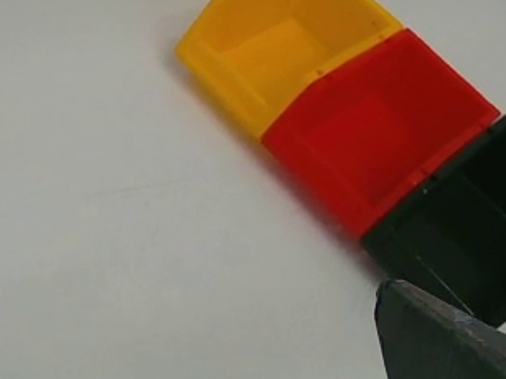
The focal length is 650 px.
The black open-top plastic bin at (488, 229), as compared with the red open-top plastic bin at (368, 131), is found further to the right in the image.
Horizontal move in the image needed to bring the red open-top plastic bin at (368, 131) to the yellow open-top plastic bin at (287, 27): left.
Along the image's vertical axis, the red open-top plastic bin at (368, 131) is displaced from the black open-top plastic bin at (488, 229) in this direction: up.
